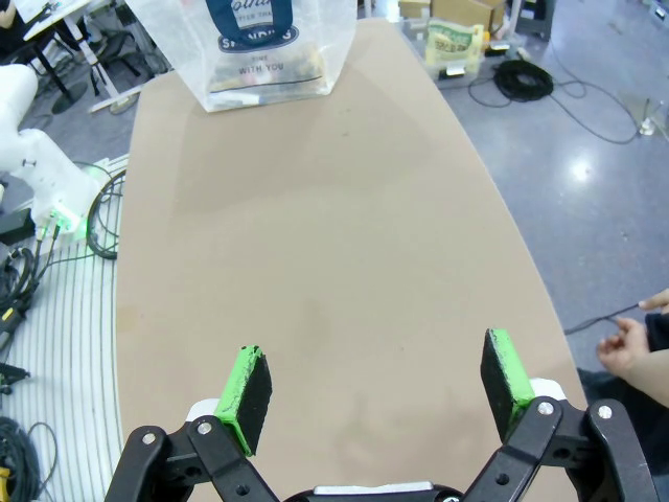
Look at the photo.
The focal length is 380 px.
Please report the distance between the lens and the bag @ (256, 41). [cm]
52.6 cm.

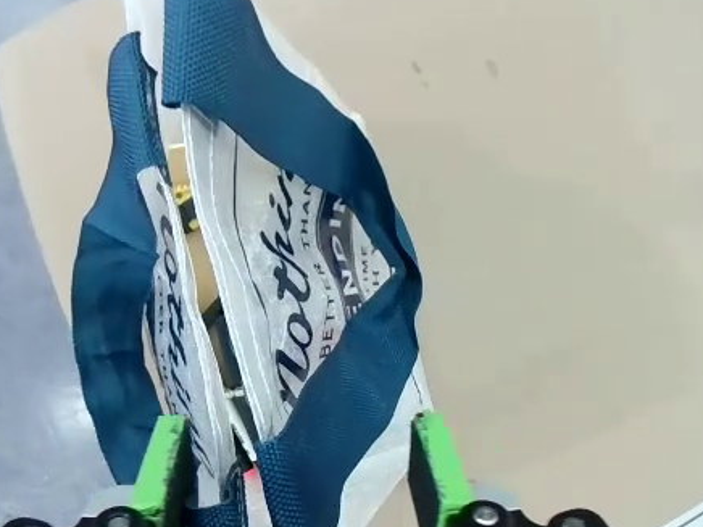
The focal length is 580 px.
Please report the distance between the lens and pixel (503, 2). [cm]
42.4 cm.

